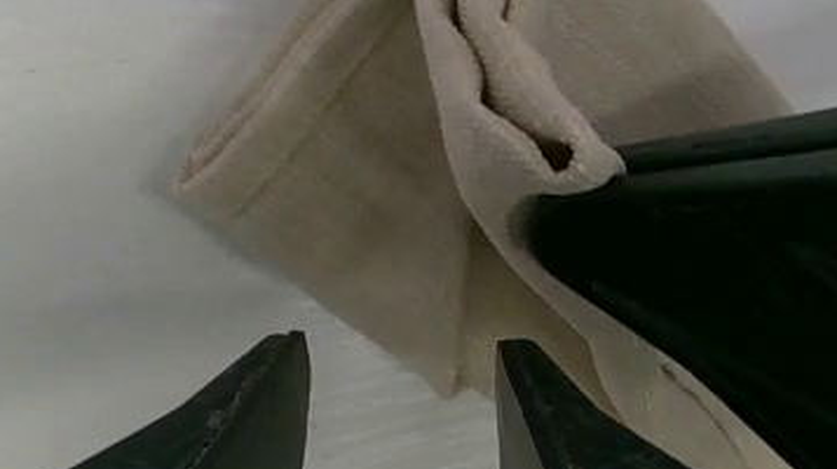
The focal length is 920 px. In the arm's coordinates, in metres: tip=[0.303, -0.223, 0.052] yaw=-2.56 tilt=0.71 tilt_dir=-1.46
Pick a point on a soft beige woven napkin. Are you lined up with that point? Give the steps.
Soft beige woven napkin: at (493, 31)
Where the gripper would land if lowered vertically: (337, 289)
Offset right in the picture ≈ 0.010 m
Offset up in the picture ≈ 0.051 m
Picture right, in the arm's axes = (cos(yaw), sin(yaw)) = (cos(-2.56), sin(-2.56)) = (-0.836, -0.549)
Picture up, in the arm's axes = (-sin(yaw), cos(yaw)) = (0.549, -0.836)
Move = offset right * picture right + offset up * picture up = 0.010 * (-0.836, -0.549) + 0.051 * (0.549, -0.836) = (0.020, -0.048) m
New position = tip + move = (0.303, -0.223) + (0.020, -0.048) = (0.323, -0.271) m
Distance to move = sqrt(0.020^2 + (-0.048)^2) = 0.052 m
Lined up (within 0.02 m)? 0.052 >= 0.02, so no
